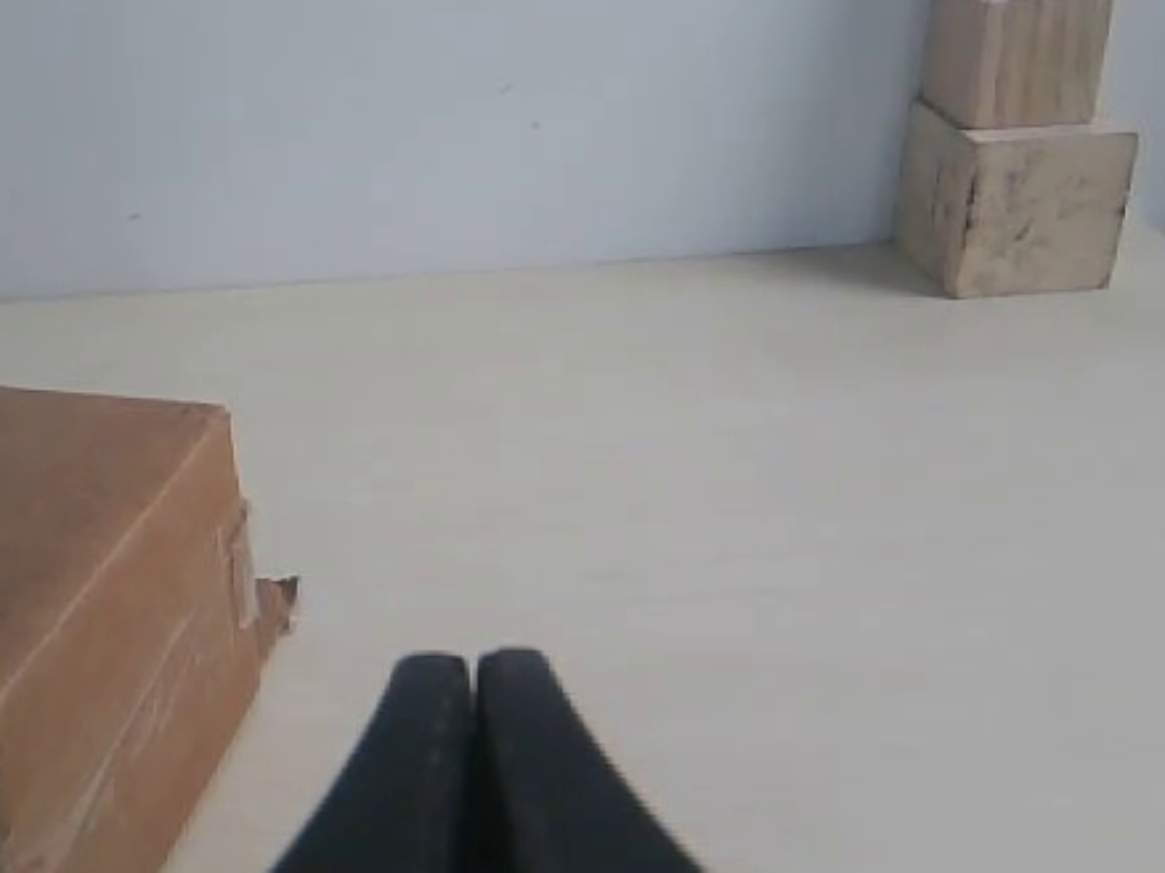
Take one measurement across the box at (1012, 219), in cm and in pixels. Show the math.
Real size ≈ 7.9 cm
Opposite edges: (1003, 294), (1024, 130)
Apparent size = √((1024 - 1003)² + (294 - 130)²) = 165 px
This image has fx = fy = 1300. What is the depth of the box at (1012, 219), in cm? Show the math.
Distance from the camera = focal length × real size / apparent size = 1300 × 7.9 / 165 = 62.2 cm
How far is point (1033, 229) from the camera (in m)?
0.61
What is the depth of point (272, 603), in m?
0.42
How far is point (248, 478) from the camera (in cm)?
51.5
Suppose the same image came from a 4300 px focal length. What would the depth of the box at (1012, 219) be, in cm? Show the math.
Distance from the camera = focal length × real size / apparent size = 4300 × 7.9 / 165 = 205.9 cm
